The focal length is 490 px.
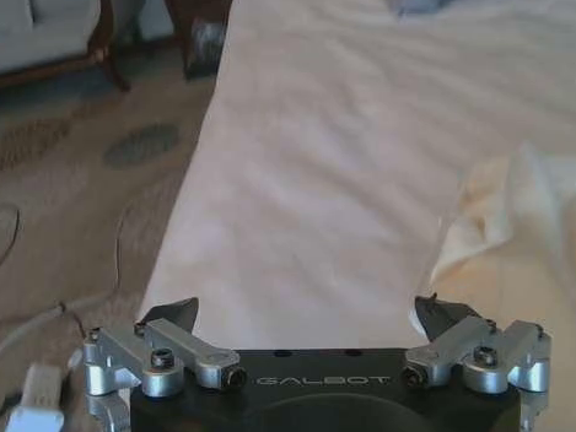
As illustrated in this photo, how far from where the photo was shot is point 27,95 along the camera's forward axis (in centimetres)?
307.7

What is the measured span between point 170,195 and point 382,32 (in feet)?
3.670

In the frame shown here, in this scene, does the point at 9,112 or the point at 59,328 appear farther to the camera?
the point at 9,112

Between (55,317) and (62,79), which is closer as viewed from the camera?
(55,317)

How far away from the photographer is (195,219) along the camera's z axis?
1.464 feet

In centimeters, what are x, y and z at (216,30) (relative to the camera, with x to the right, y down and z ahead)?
(-40.7, -106.4, 271.7)

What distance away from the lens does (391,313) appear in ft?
1.059

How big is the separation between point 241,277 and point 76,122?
8.006 feet

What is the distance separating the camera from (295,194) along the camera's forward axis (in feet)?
1.462

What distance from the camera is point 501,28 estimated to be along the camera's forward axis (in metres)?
0.664

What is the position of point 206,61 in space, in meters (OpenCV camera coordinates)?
(-0.450, -0.857, 2.649)

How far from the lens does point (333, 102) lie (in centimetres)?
58.1

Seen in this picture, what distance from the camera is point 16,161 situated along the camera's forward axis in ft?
7.417

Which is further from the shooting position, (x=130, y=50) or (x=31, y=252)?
(x=130, y=50)

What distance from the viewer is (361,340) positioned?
309 millimetres

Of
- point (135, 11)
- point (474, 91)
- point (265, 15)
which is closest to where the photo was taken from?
point (474, 91)

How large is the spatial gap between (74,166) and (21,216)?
1.129 feet

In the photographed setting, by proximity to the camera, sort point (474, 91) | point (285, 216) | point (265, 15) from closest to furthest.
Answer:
point (285, 216)
point (474, 91)
point (265, 15)

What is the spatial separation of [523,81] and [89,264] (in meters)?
1.345

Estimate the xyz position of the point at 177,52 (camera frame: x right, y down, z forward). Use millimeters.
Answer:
(-732, -1087, 3152)

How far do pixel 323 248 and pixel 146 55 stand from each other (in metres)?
3.195

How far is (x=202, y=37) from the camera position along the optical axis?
270.0cm

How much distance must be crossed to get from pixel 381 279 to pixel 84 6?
318.7 cm
